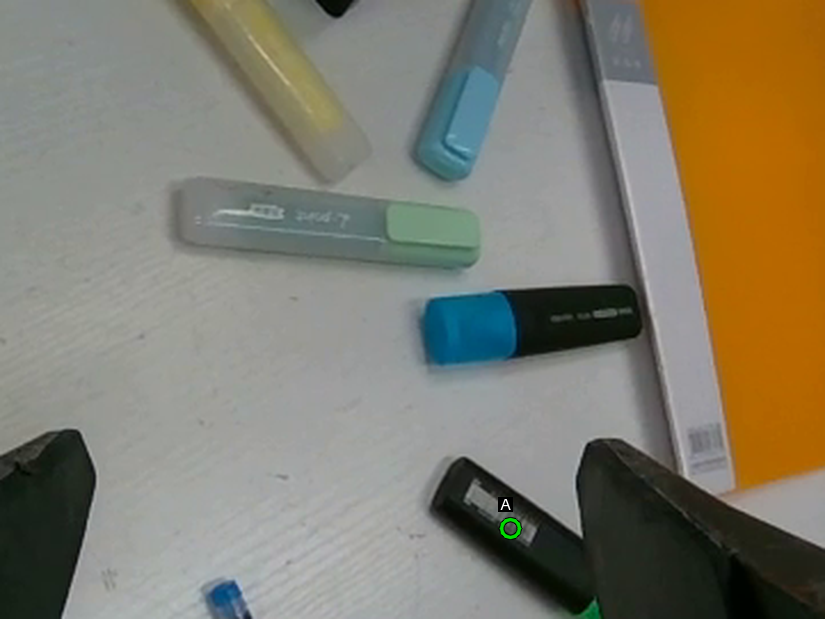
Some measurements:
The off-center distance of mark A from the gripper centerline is 2.4 in to the right.
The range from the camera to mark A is 13.1 in.
